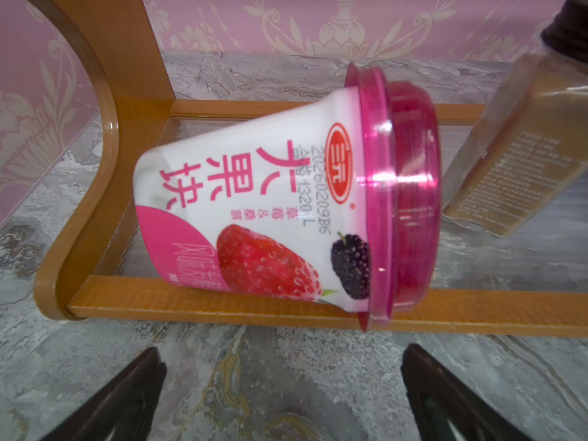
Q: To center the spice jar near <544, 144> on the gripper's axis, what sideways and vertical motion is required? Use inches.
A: right by 4.5, then up by 2.6
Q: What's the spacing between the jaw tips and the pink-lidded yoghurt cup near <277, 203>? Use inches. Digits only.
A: 2.2
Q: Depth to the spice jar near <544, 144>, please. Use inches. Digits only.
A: 4.3
